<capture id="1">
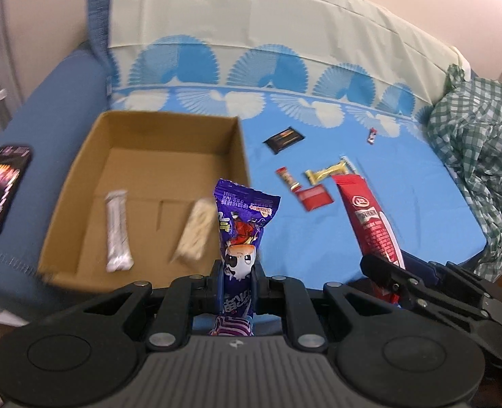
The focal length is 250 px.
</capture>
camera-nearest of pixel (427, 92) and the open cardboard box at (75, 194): the open cardboard box at (75, 194)
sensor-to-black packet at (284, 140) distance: 26.0in
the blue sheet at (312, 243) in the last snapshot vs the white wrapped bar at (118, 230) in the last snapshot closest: the white wrapped bar
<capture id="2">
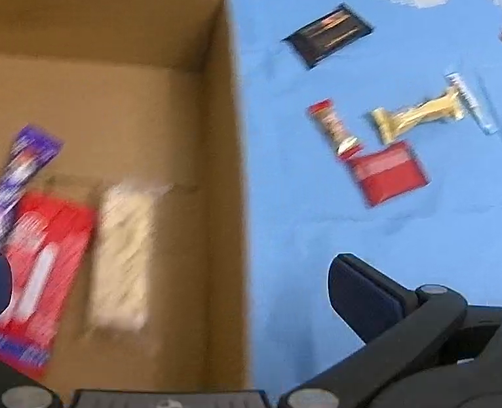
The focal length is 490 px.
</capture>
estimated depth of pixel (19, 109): 16.0in
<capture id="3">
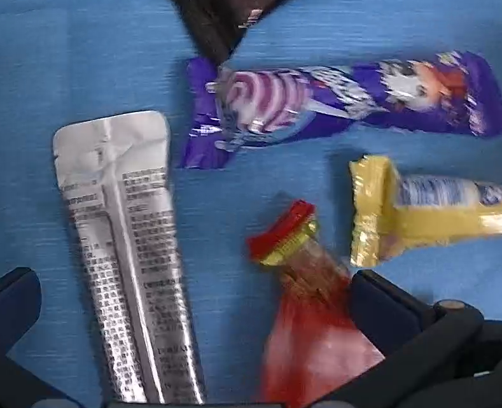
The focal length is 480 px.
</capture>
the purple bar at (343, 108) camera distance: 6.1in
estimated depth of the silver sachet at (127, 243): 6.2in
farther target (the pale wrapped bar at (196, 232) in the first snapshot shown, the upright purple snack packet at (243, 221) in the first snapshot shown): the pale wrapped bar
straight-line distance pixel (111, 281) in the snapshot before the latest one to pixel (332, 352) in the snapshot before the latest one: 7.6in
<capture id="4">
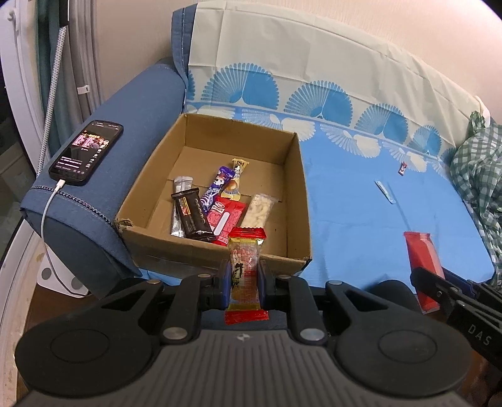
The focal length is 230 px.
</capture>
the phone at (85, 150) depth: 12.4in
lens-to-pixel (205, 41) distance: 24.7in
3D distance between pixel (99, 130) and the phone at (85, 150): 2.4in
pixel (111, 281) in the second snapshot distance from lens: 13.0in
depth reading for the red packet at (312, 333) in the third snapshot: 6.5in
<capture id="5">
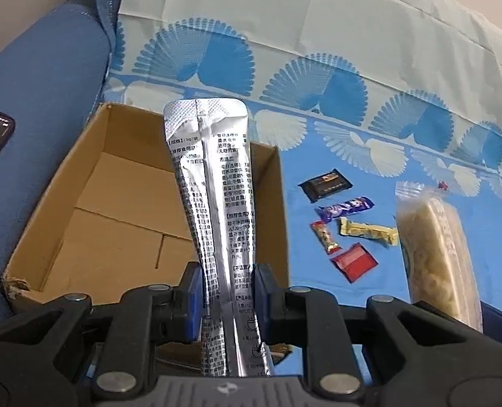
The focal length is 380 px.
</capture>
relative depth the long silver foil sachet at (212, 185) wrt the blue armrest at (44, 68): -13.8in
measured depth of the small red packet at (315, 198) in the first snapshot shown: 22.2in
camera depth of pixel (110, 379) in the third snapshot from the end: 6.3in
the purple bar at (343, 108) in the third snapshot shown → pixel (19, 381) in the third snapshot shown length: 5.1in
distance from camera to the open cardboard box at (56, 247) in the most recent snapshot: 17.5in
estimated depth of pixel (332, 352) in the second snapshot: 15.7in
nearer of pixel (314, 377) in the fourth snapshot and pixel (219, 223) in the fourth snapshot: pixel (314, 377) in the fourth snapshot
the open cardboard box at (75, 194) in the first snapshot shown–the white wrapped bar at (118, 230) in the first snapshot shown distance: 3.8in
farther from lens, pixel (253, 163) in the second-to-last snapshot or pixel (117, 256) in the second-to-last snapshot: pixel (253, 163) in the second-to-last snapshot
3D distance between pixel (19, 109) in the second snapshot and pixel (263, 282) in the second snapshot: 10.7in
